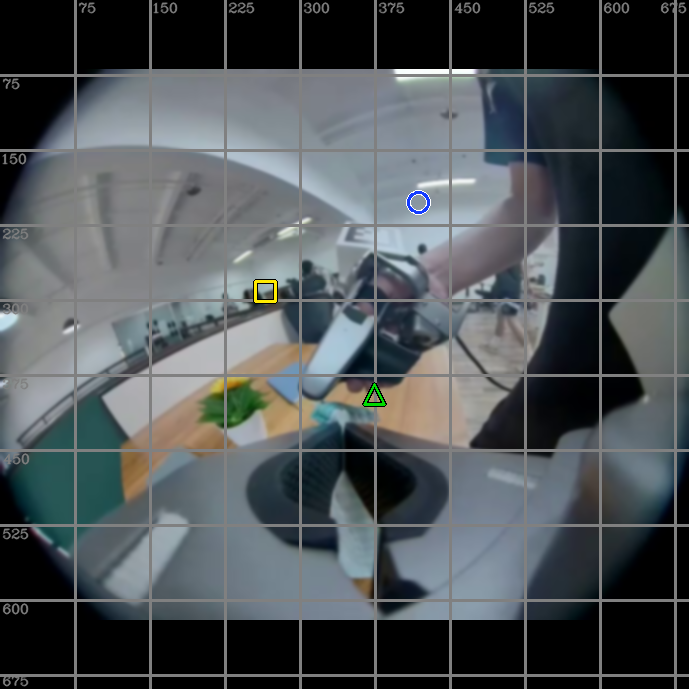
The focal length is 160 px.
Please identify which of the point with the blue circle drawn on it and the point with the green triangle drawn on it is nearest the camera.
point with the green triangle drawn on it
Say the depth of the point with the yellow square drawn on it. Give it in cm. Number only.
515.3
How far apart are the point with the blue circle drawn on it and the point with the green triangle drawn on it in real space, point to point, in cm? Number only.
494.8
